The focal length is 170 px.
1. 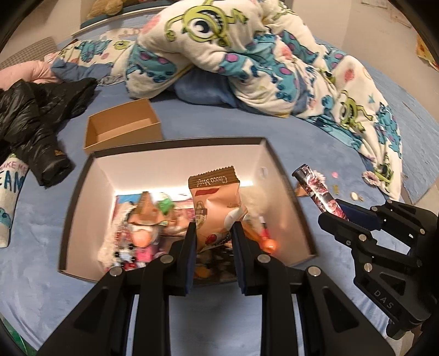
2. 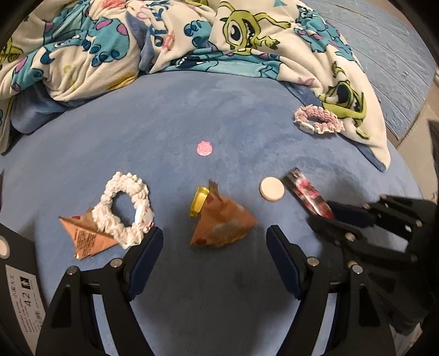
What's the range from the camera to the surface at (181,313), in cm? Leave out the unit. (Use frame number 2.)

10.1

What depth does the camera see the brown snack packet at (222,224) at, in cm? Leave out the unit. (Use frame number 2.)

10.8

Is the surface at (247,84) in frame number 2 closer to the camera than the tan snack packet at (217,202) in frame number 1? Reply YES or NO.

NO

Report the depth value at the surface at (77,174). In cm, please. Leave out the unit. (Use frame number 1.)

33.6

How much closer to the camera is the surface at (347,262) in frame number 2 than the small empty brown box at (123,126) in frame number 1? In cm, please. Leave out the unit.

38.4

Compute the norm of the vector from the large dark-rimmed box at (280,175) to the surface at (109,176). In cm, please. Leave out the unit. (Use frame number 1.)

30.4

